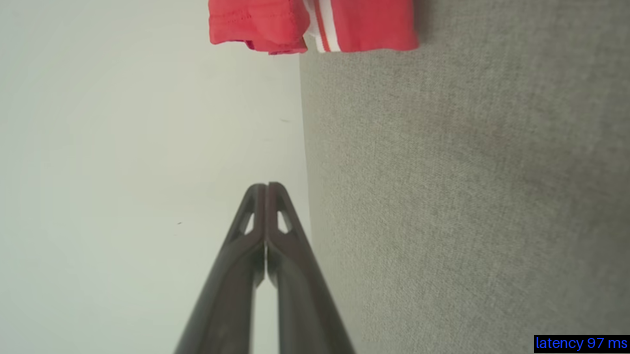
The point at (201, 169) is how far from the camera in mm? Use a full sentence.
The scene depth at the point at (201, 169) is 534 millimeters.

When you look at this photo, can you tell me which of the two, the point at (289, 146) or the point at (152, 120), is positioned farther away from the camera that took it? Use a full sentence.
In this photo, of the point at (289, 146) and the point at (152, 120), the more distant one is the point at (289, 146).

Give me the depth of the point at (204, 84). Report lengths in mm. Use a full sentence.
The camera is separated from the point at (204, 84) by 494 millimeters.

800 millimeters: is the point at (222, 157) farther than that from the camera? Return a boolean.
False

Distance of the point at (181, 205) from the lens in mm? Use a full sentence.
Seen from the camera, the point at (181, 205) lies at a depth of 540 millimeters.

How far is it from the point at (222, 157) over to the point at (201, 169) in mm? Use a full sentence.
The distance separating the point at (222, 157) and the point at (201, 169) is roughly 42 millimeters.

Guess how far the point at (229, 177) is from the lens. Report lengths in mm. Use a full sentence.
The distance from the camera to the point at (229, 177) is 554 millimeters.

